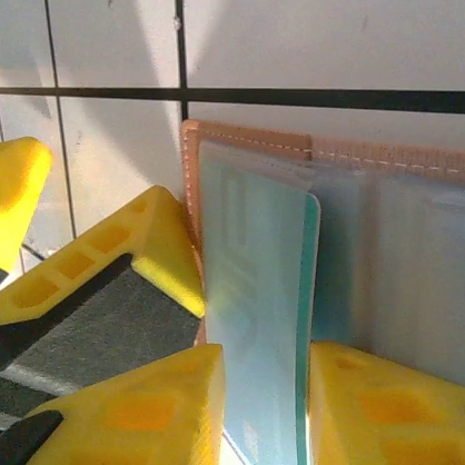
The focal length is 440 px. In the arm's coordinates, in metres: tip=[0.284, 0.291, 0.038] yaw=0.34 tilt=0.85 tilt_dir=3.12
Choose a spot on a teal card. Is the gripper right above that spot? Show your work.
Teal card: at (259, 277)
Spot straight below the gripper: (291, 349)
Offset right in the picture ≈ -0.011 m
Offset up in the picture ≈ 0.013 m
Picture right, in the arm's axes = (cos(yaw), sin(yaw)) = (cos(0.34), sin(0.34)) = (0.943, 0.333)
Picture up, in the arm's axes = (-sin(yaw), cos(yaw)) = (-0.333, 0.943)
Move = offset right * picture right + offset up * picture up = -0.011 * (0.943, 0.333) + 0.013 * (-0.333, 0.943) = (-0.015, 0.009) m
Goal = tip + move = (0.284, 0.291) + (-0.015, 0.009) = (0.269, 0.300) m
Length of the move = sqrt((-0.015)^2 + 0.009^2) = 0.017 m
Lined up (within 0.02 m)? 0.017 < 0.02, so yes
